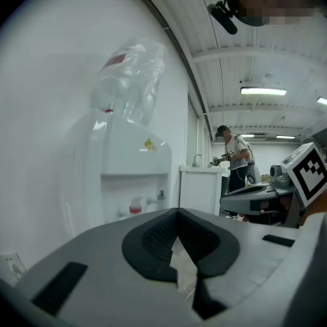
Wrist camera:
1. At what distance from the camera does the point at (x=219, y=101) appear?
About 236.1 centimeters.
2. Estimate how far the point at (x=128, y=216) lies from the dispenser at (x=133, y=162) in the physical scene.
About 11.8 centimeters.
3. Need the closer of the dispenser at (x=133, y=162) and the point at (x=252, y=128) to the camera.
The dispenser at (x=133, y=162).
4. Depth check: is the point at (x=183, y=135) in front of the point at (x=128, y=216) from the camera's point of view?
Nope.
